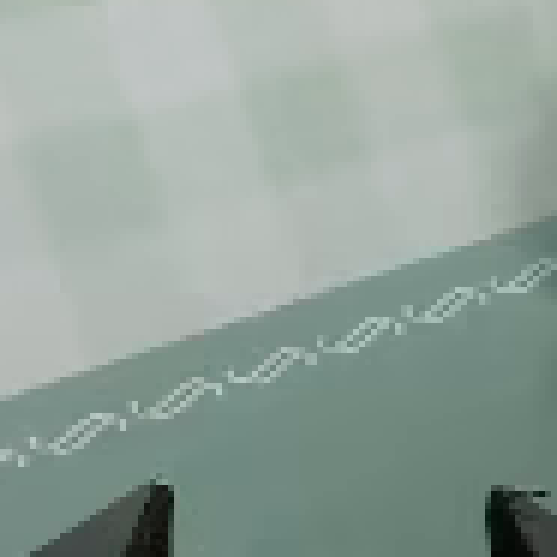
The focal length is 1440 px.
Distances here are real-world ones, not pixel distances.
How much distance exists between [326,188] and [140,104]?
0.070 meters

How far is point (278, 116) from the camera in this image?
49.9 cm

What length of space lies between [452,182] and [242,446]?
4.81 inches

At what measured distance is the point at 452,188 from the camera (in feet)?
1.694

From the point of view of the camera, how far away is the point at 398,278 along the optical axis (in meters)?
0.506

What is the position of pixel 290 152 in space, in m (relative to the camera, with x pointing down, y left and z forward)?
(-0.043, -0.004, 0.499)

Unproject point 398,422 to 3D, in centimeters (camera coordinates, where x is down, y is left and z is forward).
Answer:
(5.0, -4.2, 50.0)

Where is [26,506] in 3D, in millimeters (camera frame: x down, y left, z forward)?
(72, 80, 460)

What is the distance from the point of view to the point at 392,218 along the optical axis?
508 mm

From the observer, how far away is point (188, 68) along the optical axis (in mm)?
491

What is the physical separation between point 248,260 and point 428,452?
0.093 m

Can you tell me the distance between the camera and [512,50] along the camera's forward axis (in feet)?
1.736

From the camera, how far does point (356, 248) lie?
50.3 cm

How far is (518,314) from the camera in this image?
51.9 cm

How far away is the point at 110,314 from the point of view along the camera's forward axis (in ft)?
1.557

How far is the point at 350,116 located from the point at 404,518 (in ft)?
0.465

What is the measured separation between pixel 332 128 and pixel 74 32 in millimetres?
94

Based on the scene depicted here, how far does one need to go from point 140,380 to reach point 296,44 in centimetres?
12.9
